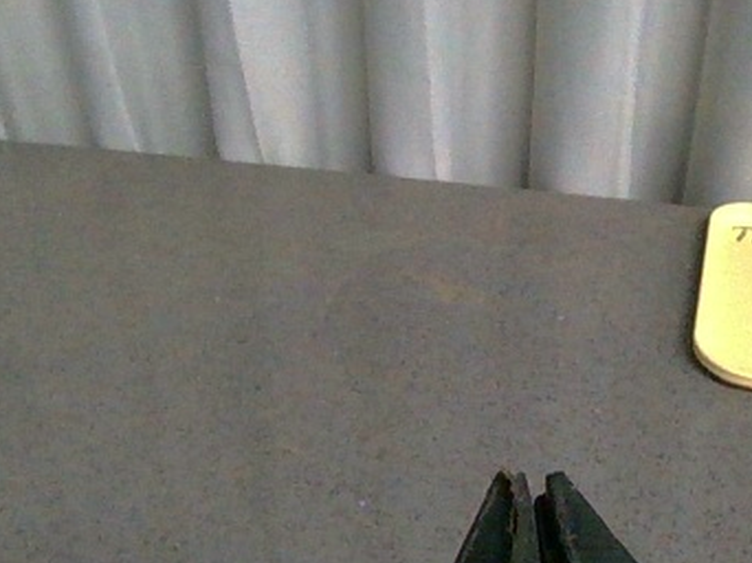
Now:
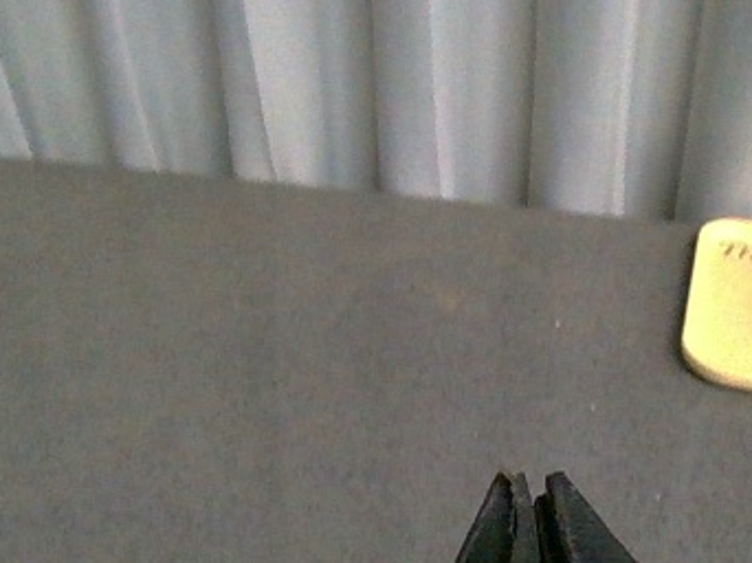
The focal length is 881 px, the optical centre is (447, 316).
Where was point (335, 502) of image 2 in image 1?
[320, 516]
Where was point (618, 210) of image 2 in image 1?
[624, 193]
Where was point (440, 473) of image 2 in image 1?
[434, 484]
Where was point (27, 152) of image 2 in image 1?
[1, 133]
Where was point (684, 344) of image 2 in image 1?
[696, 338]
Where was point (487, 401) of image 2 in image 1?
[484, 403]
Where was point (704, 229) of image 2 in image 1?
[716, 214]
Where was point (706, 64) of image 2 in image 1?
[719, 40]
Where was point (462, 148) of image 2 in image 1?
[460, 129]
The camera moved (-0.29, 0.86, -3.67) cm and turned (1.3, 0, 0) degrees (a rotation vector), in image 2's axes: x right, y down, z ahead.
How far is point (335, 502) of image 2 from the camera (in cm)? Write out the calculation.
In image 1: (320, 516)
Lens distortion: small
Corrected for the turn = (320, 516) rotated by (-1.3, 0, 0) degrees = (319, 537)
Disparity in y = 537 - 502 = 35 px
Pixels from centre = 537 - 316 = 221 px
Depth = (focal length * move down - pixels from centre * move ahead) / disparity = (881 * 0.86 - 221 * (-3.67)) / 35 = (757.66 - (-811.07)) / 35 = 1568.73 / 35 = 44.8 cm
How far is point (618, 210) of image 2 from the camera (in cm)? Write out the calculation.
In image 1: (624, 193)
Lens distortion: small
Corrected for the turn = (624, 193) rotated by (-1.3, 0, 0) degrees = (623, 213)
Disparity in x = 623 - 618 = 5 px, too small to triangulate
Depth: about 77.2 cm
